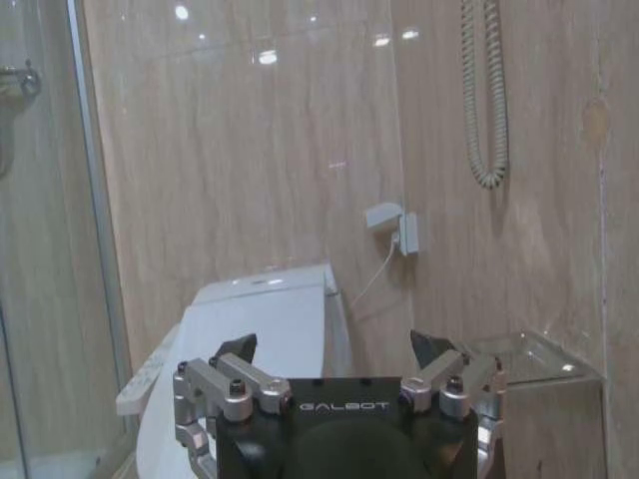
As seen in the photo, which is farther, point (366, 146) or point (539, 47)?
point (366, 146)

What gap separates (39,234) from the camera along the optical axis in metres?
0.925

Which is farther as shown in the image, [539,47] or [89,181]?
[89,181]

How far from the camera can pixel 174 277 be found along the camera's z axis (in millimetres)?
1154

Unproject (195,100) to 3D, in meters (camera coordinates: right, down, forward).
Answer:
(-0.458, -0.385, 1.132)

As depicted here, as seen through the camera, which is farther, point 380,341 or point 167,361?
point 380,341

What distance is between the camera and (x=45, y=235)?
93.8 centimetres

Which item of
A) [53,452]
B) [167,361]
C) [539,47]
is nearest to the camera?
[539,47]

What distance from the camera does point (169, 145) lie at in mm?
1140

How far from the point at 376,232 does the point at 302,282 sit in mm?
376

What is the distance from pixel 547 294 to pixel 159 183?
116.4 centimetres

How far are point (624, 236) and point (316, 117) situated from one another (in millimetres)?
943

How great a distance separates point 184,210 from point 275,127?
39.4cm

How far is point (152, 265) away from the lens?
1152 mm

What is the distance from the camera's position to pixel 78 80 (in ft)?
3.533

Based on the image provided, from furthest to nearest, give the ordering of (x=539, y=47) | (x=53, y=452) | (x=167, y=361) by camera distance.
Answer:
(x=53, y=452) > (x=167, y=361) > (x=539, y=47)

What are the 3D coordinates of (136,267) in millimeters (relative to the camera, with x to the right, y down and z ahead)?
(-679, 60, 1151)

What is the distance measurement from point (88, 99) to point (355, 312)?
1080 millimetres

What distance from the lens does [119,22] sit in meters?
1.107

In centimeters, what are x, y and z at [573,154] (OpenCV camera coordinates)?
(28.6, -7.9, 36.9)

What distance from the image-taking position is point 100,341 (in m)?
1.085

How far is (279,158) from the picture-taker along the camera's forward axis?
3.745ft

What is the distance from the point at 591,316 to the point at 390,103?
0.889 metres
